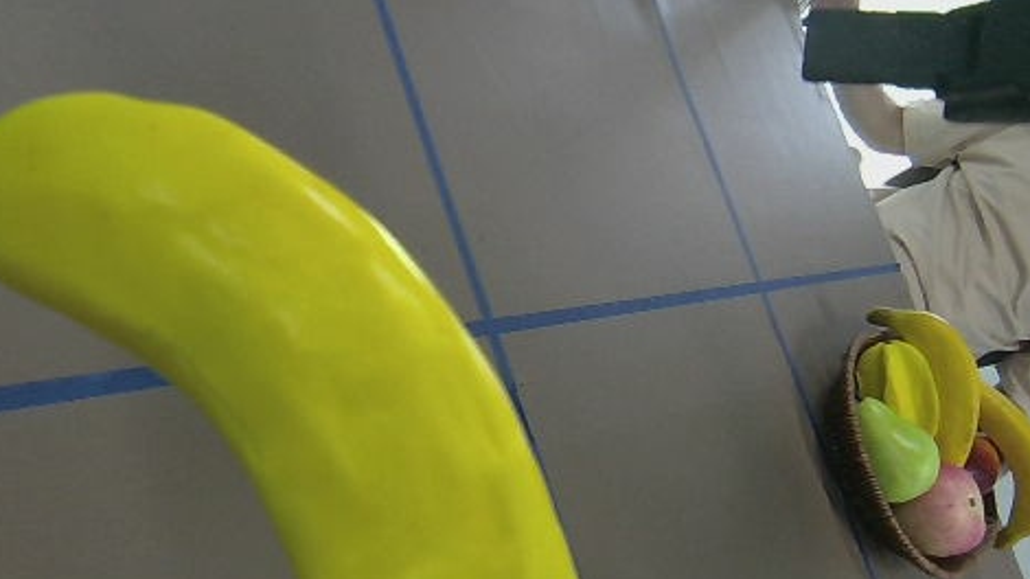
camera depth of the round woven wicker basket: 34.4 inches
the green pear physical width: 2.1 inches
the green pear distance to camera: 33.5 inches
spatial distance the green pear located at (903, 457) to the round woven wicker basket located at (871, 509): 2.2 inches
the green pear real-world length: 3.2 inches
